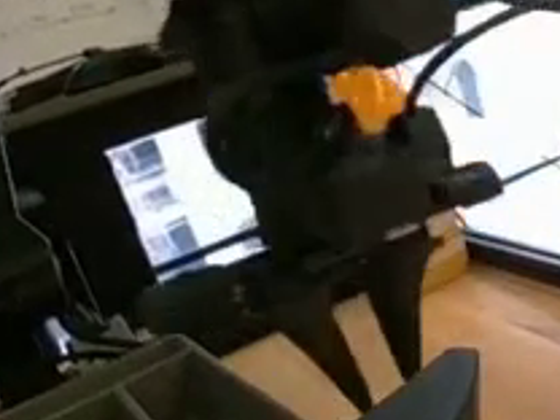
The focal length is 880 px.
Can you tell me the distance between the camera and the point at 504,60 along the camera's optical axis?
3829 millimetres

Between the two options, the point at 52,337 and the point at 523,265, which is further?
the point at 52,337

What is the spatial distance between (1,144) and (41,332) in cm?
16.1

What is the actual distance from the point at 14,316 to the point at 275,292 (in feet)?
1.233

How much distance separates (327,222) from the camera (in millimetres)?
394

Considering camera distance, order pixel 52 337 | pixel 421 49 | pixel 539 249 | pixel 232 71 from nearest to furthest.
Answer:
1. pixel 421 49
2. pixel 232 71
3. pixel 539 249
4. pixel 52 337

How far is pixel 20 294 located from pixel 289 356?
202mm

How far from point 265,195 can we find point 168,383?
0.720 ft

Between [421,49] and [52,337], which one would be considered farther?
[52,337]

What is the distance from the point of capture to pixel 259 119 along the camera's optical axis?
406mm

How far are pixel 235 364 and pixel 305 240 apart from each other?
0.362 meters

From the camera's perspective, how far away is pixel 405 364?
443 millimetres

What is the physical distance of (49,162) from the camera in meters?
1.104

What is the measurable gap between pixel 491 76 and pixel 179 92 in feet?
9.608

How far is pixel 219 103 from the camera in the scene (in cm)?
42.1

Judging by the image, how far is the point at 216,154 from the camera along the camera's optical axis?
432 millimetres

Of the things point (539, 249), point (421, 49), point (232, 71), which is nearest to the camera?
point (421, 49)

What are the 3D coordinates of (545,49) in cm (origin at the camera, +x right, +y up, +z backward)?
(119.3, 73.7, -384.1)

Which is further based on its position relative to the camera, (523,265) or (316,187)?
(523,265)

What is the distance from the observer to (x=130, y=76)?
116.2 cm

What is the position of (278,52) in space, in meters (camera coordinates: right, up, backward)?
(0.001, 0.068, -0.394)

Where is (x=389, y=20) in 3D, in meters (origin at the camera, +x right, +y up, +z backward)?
(0.044, 0.076, -0.354)

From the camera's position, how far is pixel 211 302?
1.267ft
